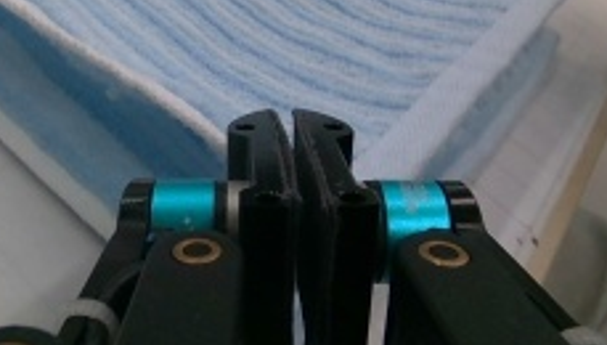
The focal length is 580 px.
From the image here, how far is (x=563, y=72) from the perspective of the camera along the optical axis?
0.301 meters

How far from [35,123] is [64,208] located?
1.05 inches

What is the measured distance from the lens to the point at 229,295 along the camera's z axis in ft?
0.206

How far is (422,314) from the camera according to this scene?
6.8 cm

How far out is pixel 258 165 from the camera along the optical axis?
8.8cm

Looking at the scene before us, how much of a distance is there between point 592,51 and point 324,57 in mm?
188

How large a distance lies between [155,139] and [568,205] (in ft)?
0.532

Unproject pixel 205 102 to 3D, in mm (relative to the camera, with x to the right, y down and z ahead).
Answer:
(-31, -22, 180)

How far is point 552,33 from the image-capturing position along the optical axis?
12.61 inches

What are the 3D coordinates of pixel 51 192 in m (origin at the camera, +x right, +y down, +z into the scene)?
(-0.066, 0.005, 0.144)

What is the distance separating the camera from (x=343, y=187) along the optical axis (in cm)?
8.3

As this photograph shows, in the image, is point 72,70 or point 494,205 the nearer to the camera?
point 72,70

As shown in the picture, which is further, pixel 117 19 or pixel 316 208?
pixel 117 19

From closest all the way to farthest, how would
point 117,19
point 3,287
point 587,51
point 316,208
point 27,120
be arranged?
point 316,208, point 3,287, point 27,120, point 117,19, point 587,51

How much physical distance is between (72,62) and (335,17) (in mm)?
120

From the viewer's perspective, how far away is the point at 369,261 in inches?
3.21

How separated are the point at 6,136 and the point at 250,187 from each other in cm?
9.6

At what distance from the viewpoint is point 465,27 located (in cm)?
25.7

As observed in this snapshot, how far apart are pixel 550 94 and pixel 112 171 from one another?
21.5cm

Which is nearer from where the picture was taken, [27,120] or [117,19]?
[27,120]

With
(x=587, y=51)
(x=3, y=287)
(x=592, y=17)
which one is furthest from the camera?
(x=592, y=17)

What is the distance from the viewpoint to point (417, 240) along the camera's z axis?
7.7 centimetres

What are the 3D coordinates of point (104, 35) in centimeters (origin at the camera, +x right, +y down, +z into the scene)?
(-6.5, -4.4, 17.9)
